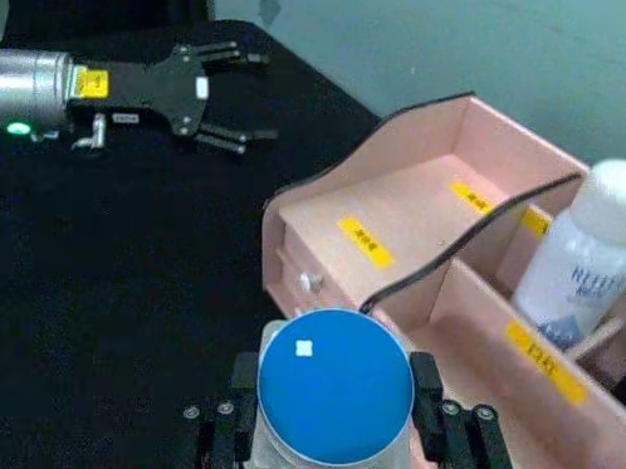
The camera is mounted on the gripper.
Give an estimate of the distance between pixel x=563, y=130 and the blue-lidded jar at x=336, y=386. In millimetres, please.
381 mm

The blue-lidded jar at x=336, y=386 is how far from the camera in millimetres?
151 mm

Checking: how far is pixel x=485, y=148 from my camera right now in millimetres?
391 mm

